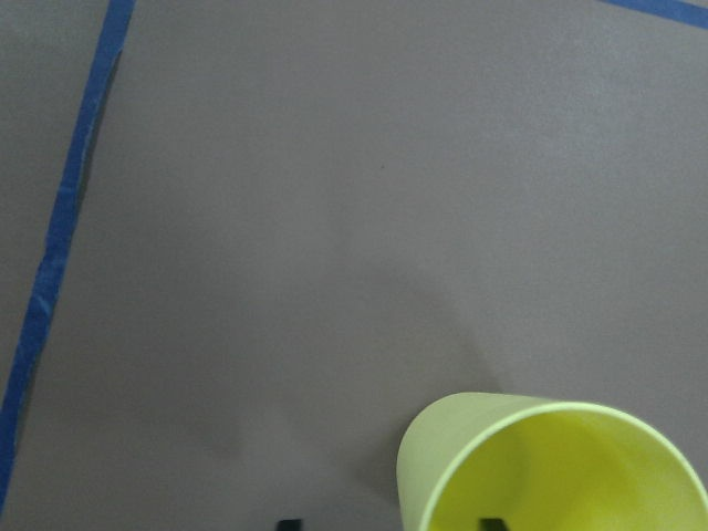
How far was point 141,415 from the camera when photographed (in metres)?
0.194

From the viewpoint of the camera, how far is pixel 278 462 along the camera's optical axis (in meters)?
0.197

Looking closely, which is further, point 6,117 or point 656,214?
point 656,214

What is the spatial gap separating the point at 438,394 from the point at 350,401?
1.40 inches

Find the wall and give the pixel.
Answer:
(387, 522)

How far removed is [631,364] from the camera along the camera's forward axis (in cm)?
21.4

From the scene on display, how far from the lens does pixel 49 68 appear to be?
0.658 feet

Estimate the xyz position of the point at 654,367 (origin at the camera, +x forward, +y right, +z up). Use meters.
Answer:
(0.215, 0.125, -0.042)

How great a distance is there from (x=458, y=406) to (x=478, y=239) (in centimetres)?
6.8

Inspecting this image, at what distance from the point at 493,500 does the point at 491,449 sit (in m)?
0.020

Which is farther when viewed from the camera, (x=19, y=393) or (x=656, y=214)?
(x=656, y=214)

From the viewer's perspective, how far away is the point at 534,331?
211 mm

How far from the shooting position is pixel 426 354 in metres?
0.206

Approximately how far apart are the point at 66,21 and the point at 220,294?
124 mm

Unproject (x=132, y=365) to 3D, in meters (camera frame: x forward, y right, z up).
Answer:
(0.196, -0.085, -0.037)

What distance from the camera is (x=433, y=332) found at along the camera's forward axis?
0.207m

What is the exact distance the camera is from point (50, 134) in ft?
0.653

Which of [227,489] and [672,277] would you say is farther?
[672,277]
